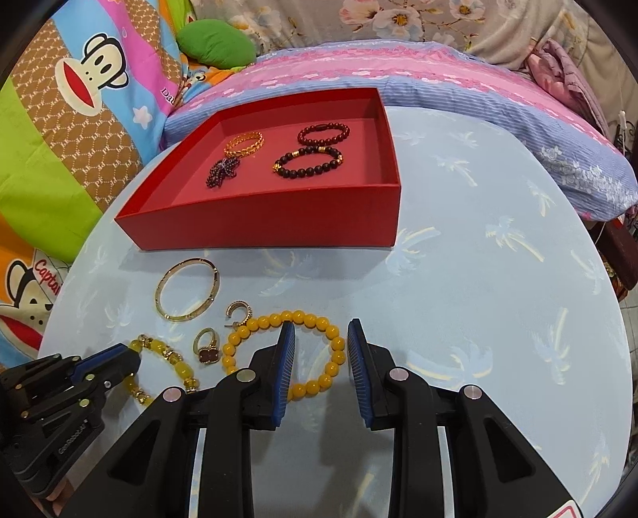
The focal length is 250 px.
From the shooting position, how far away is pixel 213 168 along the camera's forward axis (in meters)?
0.262

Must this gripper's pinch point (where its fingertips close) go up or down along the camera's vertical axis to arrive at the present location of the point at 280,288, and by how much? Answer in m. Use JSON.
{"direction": "up", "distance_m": 0.023}

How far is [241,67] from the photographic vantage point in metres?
0.660

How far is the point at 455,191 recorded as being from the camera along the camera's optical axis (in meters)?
0.185

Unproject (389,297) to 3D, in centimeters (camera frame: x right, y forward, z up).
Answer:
(4.1, 14.2, -1.7)

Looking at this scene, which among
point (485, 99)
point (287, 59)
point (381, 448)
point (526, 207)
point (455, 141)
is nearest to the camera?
point (381, 448)

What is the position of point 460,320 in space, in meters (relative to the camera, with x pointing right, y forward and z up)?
(0.081, 0.125, -0.030)

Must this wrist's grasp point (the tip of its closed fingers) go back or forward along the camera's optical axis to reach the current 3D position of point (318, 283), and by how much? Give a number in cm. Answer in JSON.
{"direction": "forward", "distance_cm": 2.6}

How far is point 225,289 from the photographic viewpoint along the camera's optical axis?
6.45 inches

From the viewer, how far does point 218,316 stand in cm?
15.2

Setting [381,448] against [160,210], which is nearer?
[381,448]

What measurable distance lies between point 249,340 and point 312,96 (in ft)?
1.010

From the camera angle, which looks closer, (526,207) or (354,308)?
(354,308)

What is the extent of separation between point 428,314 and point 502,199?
14.1 cm

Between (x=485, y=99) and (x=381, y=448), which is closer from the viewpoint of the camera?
(x=381, y=448)

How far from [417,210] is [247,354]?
0.519ft

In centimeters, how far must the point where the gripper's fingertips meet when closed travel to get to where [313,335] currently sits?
0.9

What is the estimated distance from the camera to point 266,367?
0.286ft

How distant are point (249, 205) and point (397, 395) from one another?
4.98 inches

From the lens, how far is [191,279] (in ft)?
0.573

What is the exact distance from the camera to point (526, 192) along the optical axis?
0.175 m

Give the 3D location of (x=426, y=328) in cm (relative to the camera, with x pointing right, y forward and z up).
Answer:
(6.0, 12.7, -3.4)

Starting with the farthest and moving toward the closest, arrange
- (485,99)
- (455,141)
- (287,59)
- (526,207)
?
1. (287,59)
2. (485,99)
3. (455,141)
4. (526,207)

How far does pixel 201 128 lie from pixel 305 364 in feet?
1.073

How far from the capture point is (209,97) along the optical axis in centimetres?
44.5

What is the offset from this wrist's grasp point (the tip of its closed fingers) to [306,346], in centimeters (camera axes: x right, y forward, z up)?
(-0.9, 0.4, -0.7)

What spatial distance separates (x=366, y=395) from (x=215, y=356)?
10.0 cm
